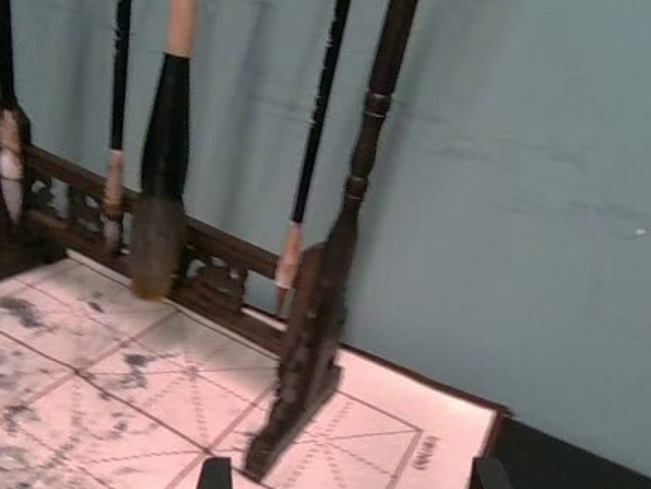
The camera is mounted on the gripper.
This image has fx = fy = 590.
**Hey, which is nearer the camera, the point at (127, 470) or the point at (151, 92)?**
point at (127, 470)

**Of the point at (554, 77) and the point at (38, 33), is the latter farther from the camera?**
Yes.

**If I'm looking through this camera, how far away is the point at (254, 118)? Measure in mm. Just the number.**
440

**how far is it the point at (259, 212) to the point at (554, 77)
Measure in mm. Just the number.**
227

